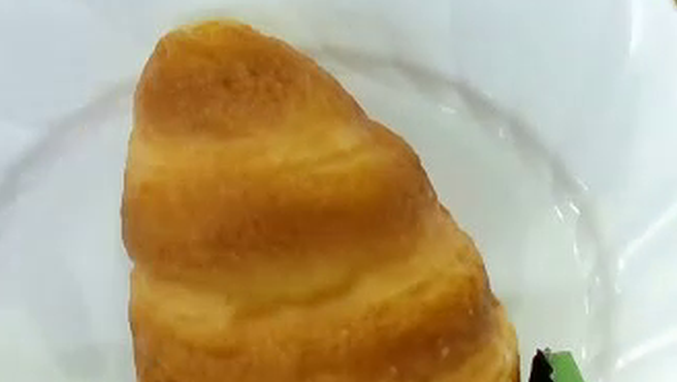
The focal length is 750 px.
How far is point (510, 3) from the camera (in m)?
0.122
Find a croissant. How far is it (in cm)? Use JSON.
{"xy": [327, 347], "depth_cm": 10.7}
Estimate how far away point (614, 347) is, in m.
0.152
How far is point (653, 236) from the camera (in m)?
0.141
